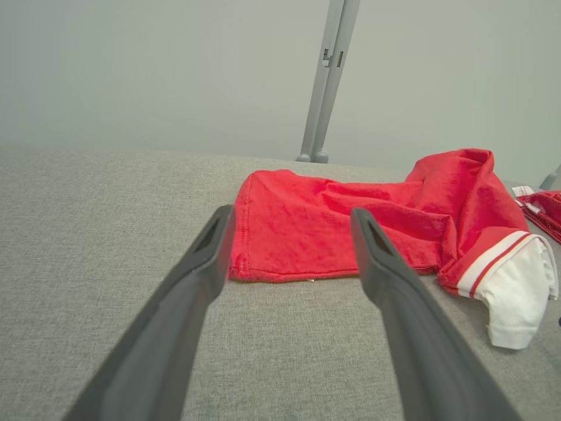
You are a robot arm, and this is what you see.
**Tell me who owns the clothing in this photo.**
I can't tell who owns it from the photo.

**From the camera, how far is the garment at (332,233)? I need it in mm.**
258 mm.

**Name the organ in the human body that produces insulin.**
The pancreas

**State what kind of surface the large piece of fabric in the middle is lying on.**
It is lying on a grey, textured, fabric-like surface.

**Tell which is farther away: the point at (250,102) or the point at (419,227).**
The point at (250,102).

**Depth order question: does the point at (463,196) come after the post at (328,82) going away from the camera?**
Nope.

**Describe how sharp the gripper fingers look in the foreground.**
Blurry and out of focus

